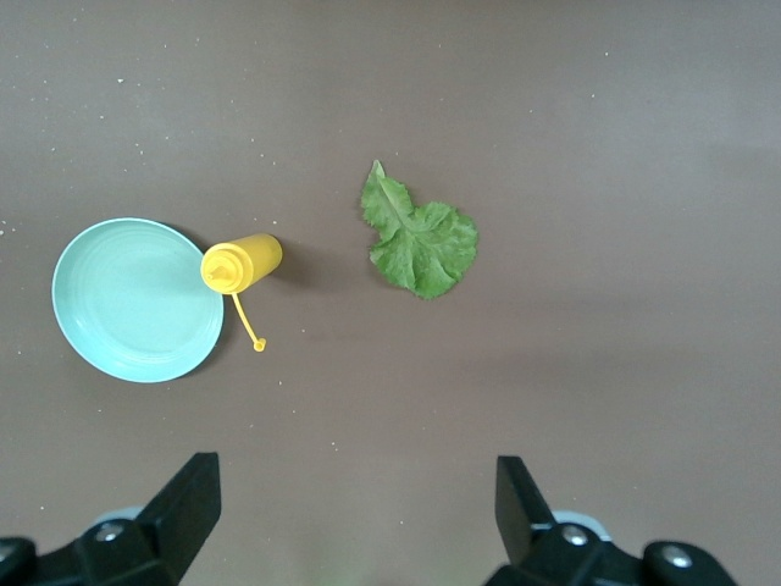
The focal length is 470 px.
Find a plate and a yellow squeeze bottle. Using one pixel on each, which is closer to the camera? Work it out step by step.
Plate: at (137, 310), depth ≈ 57.1 cm
Yellow squeeze bottle: at (234, 265), depth ≈ 41.8 cm
Compare the depths: 41.8 < 57.1
Closer to the camera: yellow squeeze bottle
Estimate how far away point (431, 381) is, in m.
0.60
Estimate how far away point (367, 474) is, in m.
0.63
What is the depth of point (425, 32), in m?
0.52
